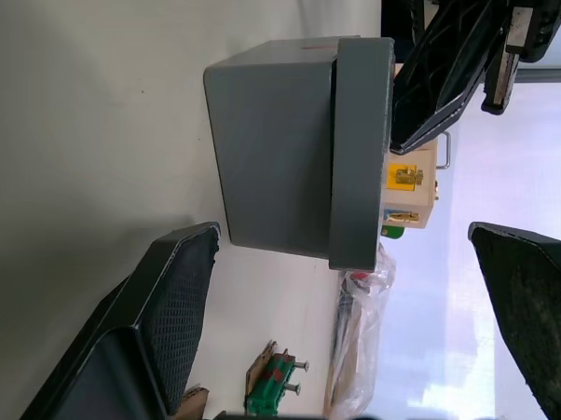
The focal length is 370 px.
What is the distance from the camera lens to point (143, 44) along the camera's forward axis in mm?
88

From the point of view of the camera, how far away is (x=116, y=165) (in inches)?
3.26

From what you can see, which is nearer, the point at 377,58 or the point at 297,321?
the point at 377,58

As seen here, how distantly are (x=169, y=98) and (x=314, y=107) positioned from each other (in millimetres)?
41

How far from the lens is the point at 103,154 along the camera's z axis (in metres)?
0.079

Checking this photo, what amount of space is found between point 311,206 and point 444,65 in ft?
0.221

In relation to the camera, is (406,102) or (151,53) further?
(406,102)

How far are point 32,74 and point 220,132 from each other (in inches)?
2.63

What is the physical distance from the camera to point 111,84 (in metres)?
0.079

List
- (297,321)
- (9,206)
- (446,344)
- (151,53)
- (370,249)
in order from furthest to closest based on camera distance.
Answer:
(446,344) > (297,321) > (370,249) > (151,53) > (9,206)

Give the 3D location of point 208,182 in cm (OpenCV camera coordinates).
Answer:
(-2.5, -0.9, 12.6)

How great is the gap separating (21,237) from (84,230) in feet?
0.043

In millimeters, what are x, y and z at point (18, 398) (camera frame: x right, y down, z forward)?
(-47, 34, 65)

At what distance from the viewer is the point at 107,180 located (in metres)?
0.081

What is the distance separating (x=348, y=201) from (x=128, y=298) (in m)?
0.072

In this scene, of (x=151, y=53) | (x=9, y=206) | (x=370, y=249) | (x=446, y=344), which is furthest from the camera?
(x=446, y=344)

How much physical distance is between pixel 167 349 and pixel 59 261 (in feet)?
0.089

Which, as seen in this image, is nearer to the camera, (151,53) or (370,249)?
(151,53)

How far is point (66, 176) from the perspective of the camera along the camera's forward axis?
0.230ft

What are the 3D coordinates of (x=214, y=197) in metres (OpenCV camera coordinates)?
(-0.024, -0.004, 0.131)

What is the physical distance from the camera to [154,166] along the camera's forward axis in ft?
0.316

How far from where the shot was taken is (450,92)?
4.93 inches

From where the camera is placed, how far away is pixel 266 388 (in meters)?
0.193
